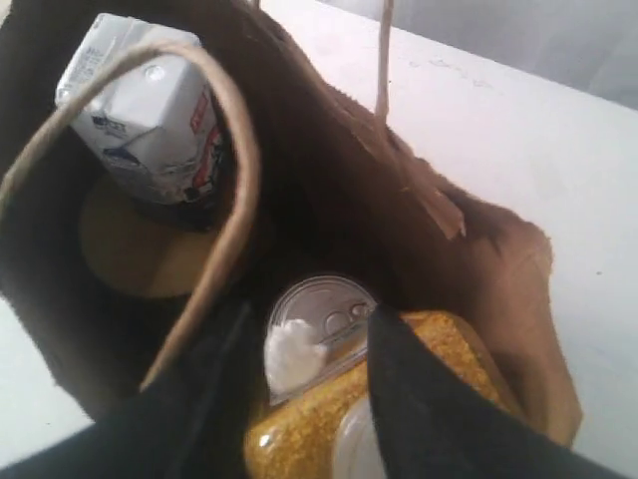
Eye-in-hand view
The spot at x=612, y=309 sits 41 centimetres from the camera.
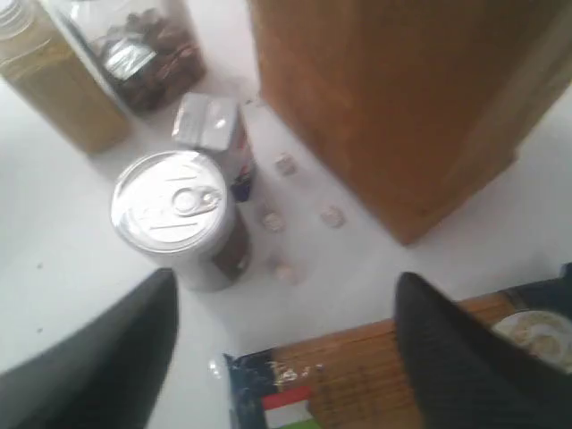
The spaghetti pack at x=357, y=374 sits 33 centimetres from the camera.
